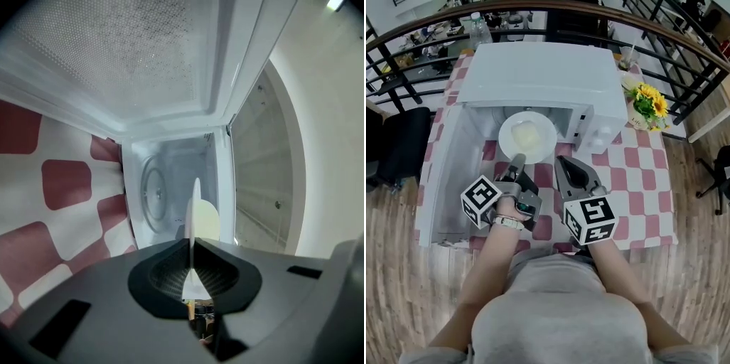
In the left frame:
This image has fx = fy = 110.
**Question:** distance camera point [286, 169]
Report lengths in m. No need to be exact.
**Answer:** 2.18 meters

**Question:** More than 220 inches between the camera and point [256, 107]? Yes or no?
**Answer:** no

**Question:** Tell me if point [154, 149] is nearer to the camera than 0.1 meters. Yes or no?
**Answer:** no

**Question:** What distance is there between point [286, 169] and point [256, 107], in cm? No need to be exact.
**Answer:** 235 centimeters

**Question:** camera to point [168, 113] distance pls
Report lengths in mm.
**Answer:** 151 millimeters

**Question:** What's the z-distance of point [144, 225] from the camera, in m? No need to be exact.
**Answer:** 0.24 meters

